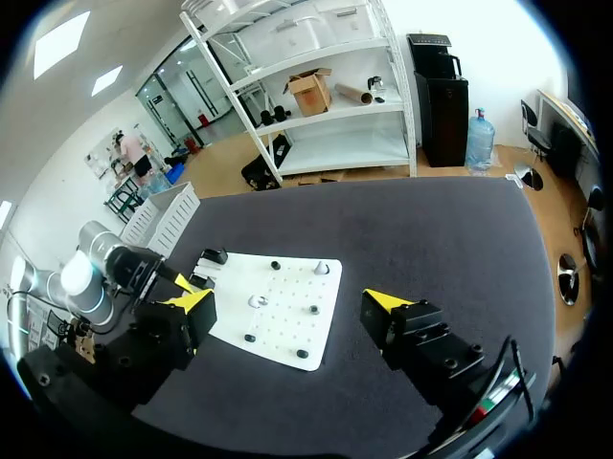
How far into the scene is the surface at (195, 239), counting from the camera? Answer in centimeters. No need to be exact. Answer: 47 centimeters
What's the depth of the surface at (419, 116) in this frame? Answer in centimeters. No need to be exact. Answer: 133 centimeters
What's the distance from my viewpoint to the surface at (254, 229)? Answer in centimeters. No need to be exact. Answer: 41 centimeters
